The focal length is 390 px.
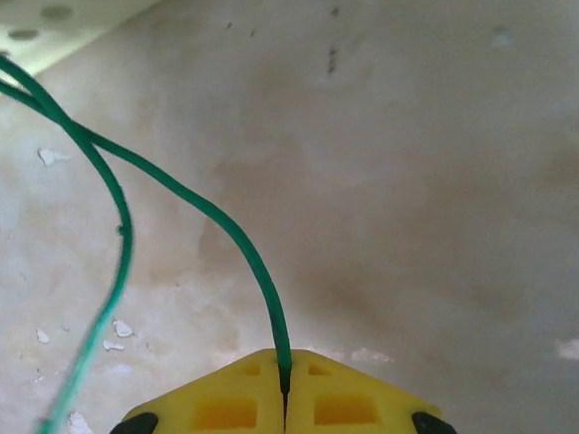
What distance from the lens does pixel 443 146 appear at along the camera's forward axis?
99mm

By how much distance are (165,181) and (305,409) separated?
0.086m

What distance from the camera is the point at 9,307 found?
0.556 ft

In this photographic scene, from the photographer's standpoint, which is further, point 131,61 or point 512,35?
point 131,61

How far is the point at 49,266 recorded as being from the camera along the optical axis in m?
0.156

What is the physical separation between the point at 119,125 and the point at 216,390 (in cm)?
10.0

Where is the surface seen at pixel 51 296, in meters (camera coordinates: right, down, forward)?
(-0.099, 0.033, 0.158)

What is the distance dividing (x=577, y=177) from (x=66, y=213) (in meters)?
0.163

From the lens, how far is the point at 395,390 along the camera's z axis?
71 millimetres

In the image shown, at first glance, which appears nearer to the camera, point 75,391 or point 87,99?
point 87,99

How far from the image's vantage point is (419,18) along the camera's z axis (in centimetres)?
9.7

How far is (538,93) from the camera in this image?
9.0cm

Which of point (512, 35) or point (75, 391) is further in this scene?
point (75, 391)

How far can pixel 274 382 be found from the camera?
7.3 centimetres

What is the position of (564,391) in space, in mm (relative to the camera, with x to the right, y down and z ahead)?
(67, 43, 96)

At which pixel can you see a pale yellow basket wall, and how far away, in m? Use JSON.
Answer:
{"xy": [40, 21], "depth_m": 0.107}

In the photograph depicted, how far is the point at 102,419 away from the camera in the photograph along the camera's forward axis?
15.7cm
